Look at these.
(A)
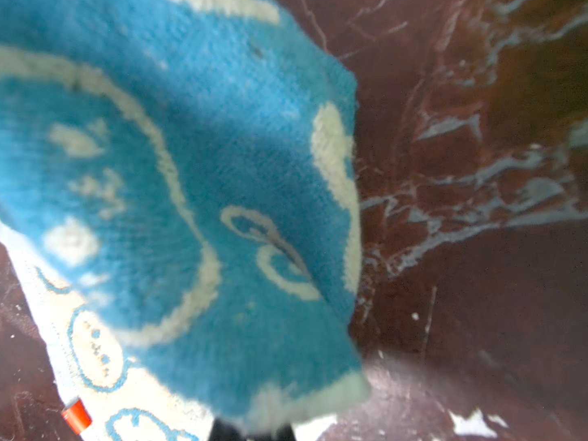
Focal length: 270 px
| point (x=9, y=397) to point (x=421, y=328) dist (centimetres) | 28.9 |
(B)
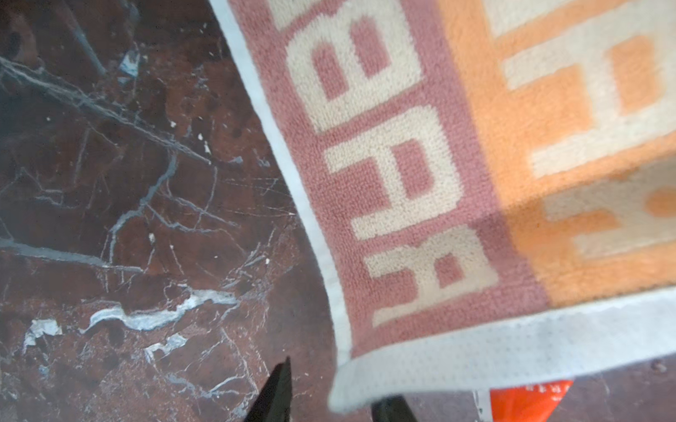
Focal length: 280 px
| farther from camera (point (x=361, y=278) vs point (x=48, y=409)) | point (x=48, y=409) |
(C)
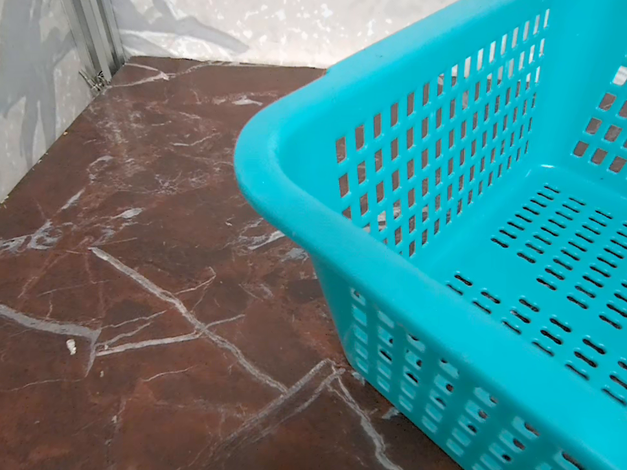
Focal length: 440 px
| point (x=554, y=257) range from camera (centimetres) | 24.5 |
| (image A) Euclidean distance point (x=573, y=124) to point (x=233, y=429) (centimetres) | 11.6 |
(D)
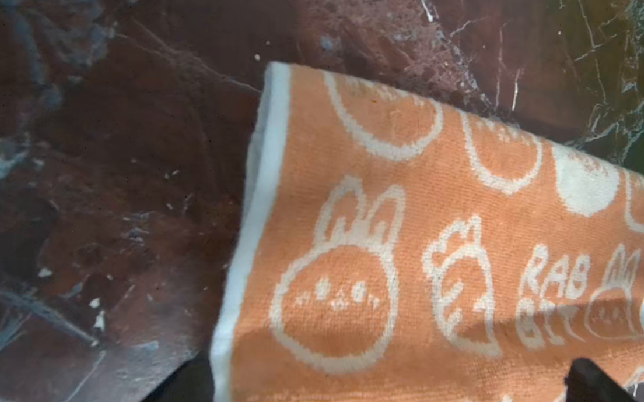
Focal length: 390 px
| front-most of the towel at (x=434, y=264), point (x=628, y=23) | towel at (x=434, y=264) |
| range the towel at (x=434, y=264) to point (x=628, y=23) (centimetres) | 20.2 |
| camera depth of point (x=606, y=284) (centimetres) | 20.5 |
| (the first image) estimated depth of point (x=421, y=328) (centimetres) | 10.4 |
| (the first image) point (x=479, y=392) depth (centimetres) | 10.4 |
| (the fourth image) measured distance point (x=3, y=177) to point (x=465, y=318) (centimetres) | 16.6 |
